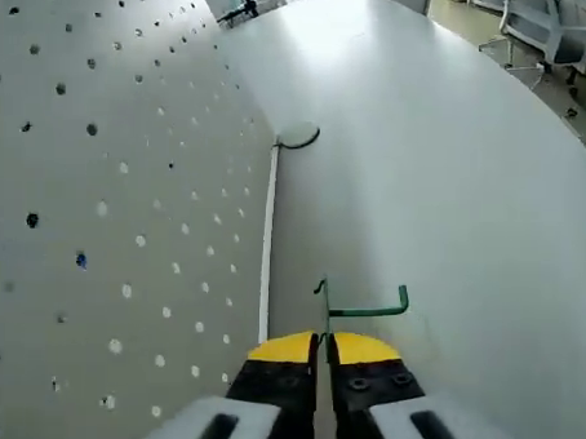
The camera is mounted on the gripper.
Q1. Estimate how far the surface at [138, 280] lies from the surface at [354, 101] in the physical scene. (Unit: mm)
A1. 337 mm

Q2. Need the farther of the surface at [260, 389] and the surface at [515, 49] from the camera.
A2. The surface at [515, 49]

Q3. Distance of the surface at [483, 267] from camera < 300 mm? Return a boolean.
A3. True

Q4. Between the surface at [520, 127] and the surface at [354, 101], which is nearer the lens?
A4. The surface at [520, 127]

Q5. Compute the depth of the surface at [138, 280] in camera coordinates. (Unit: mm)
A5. 110 mm

